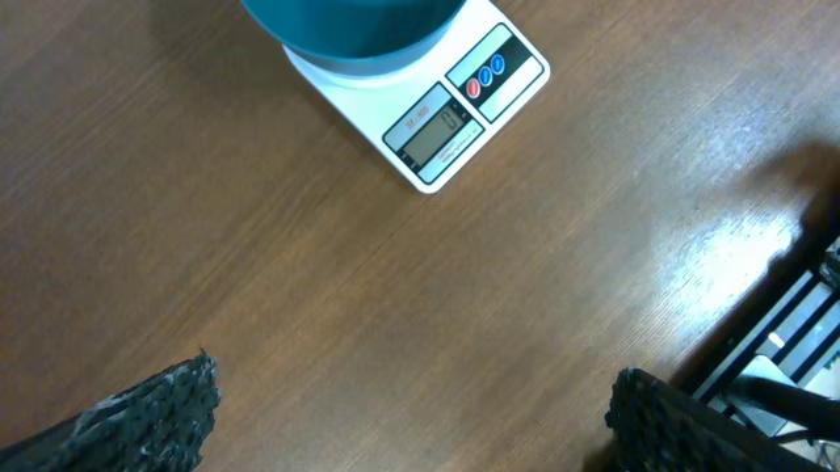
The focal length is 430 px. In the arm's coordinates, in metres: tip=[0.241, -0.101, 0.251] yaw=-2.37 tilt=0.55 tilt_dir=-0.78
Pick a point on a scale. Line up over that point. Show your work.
Scale: pixel (427, 110)
Spot straight below the gripper: (423, 306)
Offset right in the image: about 0.002 m
Offset up in the image: about 0.160 m
Image right, in the arm's axes = (cos(yaw), sin(yaw)) = (cos(-2.37), sin(-2.37)) = (-0.717, -0.697)
Image up, in the arm's axes = (-sin(yaw), cos(yaw)) = (0.697, -0.717)
Move = offset right * image right + offset up * image up = 0.002 * (-0.717, -0.697) + 0.160 * (0.697, -0.717) = (0.110, -0.116) m
Target = tip + move = (0.241, -0.101) + (0.110, -0.116) = (0.351, -0.217) m
Distance to move = sqrt(0.110^2 + (-0.116)^2) = 0.160 m
Lined up to begin with (within 0.02 m)? 0.160 >= 0.02, so no
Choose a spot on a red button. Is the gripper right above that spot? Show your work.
Red button: pixel (474, 87)
Spot straight below the gripper: (423, 306)
Offset right in the image: about 0.041 m
Offset up in the image: about 0.180 m
Image right, in the arm's axes = (cos(yaw), sin(yaw)) = (cos(-2.37), sin(-2.37)) = (-0.717, -0.697)
Image up, in the arm's axes = (-sin(yaw), cos(yaw)) = (0.697, -0.717)
Move = offset right * image right + offset up * image up = 0.041 * (-0.717, -0.697) + 0.180 * (0.697, -0.717) = (0.096, -0.158) m
Target = tip + move = (0.241, -0.101) + (0.096, -0.158) = (0.337, -0.259) m
Distance to move = sqrt(0.096^2 + (-0.158)^2) = 0.185 m
Lined up (within 0.02 m)? 0.185 >= 0.02, so no
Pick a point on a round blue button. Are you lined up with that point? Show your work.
Round blue button: pixel (496, 63)
Spot straight below the gripper: (423, 306)
Offset right in the image: about 0.059 m
Offset up in the image: about 0.200 m
Image right, in the arm's axes = (cos(yaw), sin(yaw)) = (cos(-2.37), sin(-2.37)) = (-0.717, -0.697)
Image up, in the arm's axes = (-sin(yaw), cos(yaw)) = (0.697, -0.717)
Move = offset right * image right + offset up * image up = 0.059 * (-0.717, -0.697) + 0.200 * (0.697, -0.717) = (0.097, -0.185) m
Target = tip + move = (0.241, -0.101) + (0.097, -0.185) = (0.338, -0.286) m
Distance to move = sqrt(0.097^2 + (-0.185)^2) = 0.209 m
Lined up (within 0.02 m)? 0.209 >= 0.02, so no
